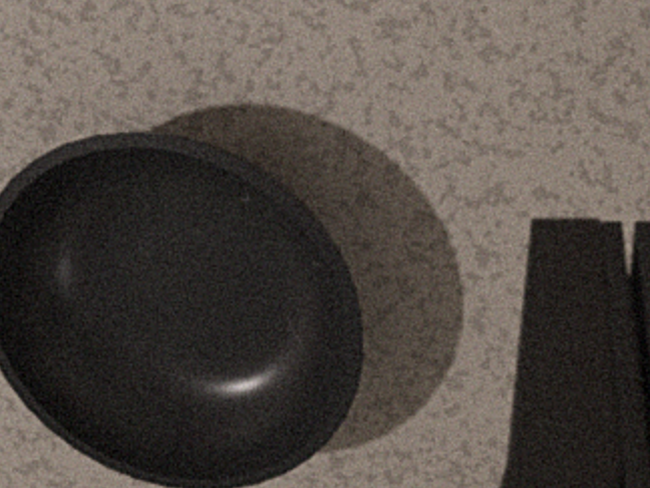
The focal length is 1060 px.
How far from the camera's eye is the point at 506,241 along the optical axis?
0.225m

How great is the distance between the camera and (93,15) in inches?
9.09

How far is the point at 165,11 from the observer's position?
22.6 centimetres

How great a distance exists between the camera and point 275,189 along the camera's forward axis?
0.211 m

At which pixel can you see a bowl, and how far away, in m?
[169, 310], 0.251 m
